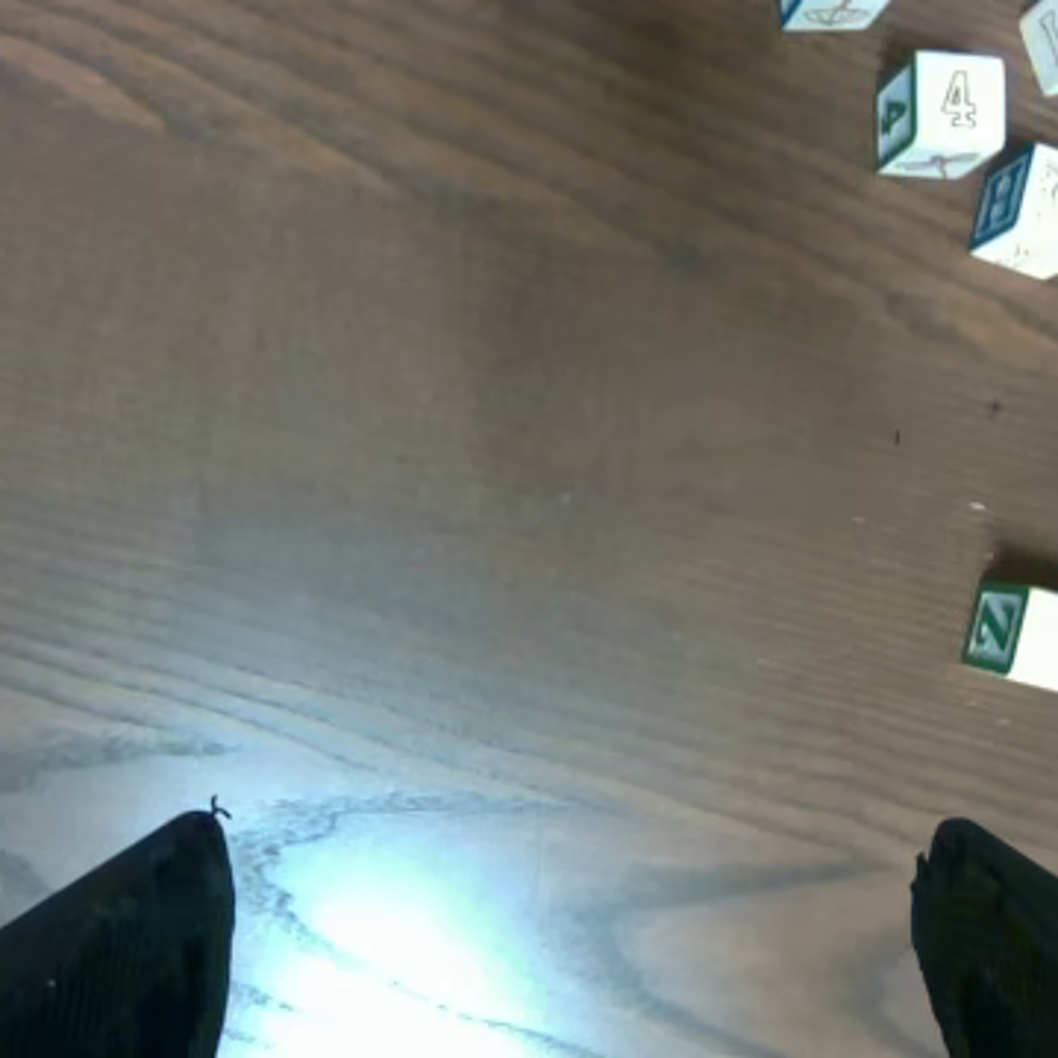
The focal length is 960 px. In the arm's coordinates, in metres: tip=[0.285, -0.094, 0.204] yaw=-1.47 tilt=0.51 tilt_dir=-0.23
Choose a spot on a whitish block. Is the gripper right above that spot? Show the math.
Whitish block: pixel (944, 92)
Going straight down, the gripper lands at: (456, 650)
Offset right in the picture ≈ 0.148 m
Offset up in the picture ≈ 0.177 m
Picture right, in the arm's axes = (cos(yaw), sin(yaw)) = (cos(-1.47), sin(-1.47)) = (0.101, -0.995)
Picture up, in the arm's axes = (-sin(yaw), cos(yaw)) = (0.995, 0.101)
Move = offset right · picture right + offset up · picture up = 0.148 · (0.101, -0.995) + 0.177 · (0.995, 0.101) = (0.191, -0.129) m
Target = tip + move = (0.285, -0.094) + (0.191, -0.129) = (0.476, -0.223) m
Distance to move = √(0.191² + (-0.129)²) = 0.230 m
Lined up (within 0.02 m)? 0.230 ≥ 0.02, so no
